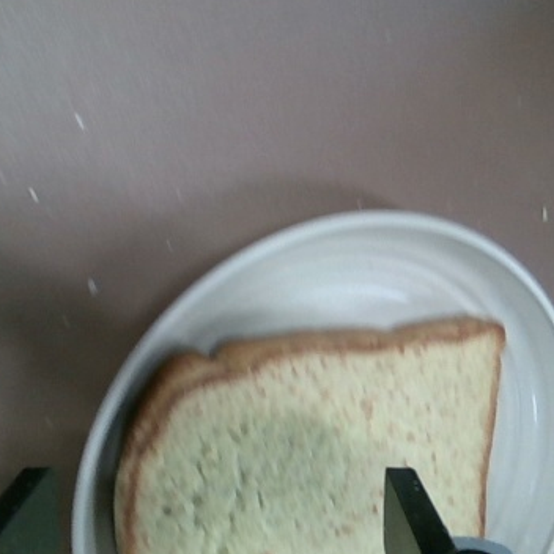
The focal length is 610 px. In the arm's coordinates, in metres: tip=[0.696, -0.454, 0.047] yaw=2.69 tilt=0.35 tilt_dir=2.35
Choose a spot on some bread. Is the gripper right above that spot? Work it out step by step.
Bread: at (262, 444)
Going straight down, the gripper lands at: (191, 426)
Error right in the picture ≈ 0.024 m
Error up in the picture ≈ -0.011 m
Picture right, in the arm's axes = (cos(yaw), sin(yaw)) = (cos(2.69), sin(2.69)) = (-0.900, 0.436)
Picture up, in the arm's axes = (-sin(yaw), cos(yaw)) = (-0.436, -0.900)
Move = error right × picture right + error up × picture up = 0.024 × (-0.900, 0.436) + (-0.011) × (-0.436, -0.900) = (-0.017, 0.020) m
Goal = tip + move = (0.696, -0.454) + (-0.017, 0.020) = (0.679, -0.434) m
Length of the move = √((-0.017)² + 0.020²) = 0.026 m
Lined up (within 0.02 m)? 0.026 ≥ 0.02, so no
